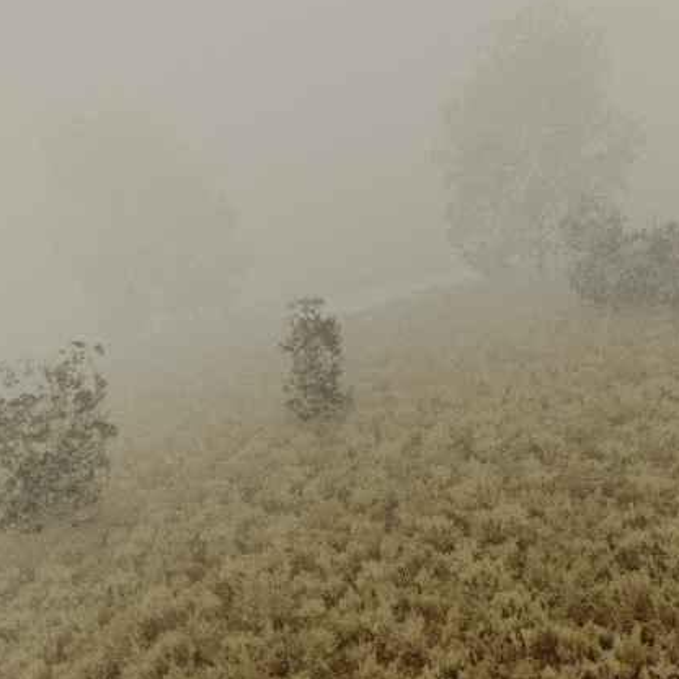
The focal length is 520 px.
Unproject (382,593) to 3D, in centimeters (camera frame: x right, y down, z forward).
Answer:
(57, 334, 649)

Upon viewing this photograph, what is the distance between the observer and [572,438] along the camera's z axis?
1013 centimetres

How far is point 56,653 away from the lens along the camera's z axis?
286 inches

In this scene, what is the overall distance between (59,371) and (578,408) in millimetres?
10844

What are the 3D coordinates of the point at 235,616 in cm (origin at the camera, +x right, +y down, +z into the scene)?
(-149, 402, 730)

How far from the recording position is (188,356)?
3232 cm

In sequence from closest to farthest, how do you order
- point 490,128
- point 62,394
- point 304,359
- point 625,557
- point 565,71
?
point 625,557 → point 62,394 → point 304,359 → point 565,71 → point 490,128

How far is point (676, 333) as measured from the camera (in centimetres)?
1552

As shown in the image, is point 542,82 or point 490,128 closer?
point 542,82

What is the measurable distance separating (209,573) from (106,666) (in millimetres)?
1700

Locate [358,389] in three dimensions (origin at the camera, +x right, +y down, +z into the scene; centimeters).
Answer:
(67, 173, 1724)

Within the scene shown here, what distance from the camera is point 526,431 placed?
1080 centimetres

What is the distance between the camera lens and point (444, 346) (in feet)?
67.2

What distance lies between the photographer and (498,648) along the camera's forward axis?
5361 mm

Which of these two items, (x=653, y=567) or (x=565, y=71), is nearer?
(x=653, y=567)

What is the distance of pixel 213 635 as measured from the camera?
6.63 meters

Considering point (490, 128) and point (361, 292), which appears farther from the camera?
point (361, 292)

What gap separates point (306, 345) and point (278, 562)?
7509 mm

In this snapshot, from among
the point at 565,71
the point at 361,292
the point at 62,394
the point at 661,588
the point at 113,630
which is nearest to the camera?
the point at 661,588

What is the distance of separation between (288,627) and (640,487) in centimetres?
552

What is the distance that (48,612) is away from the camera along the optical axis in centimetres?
821
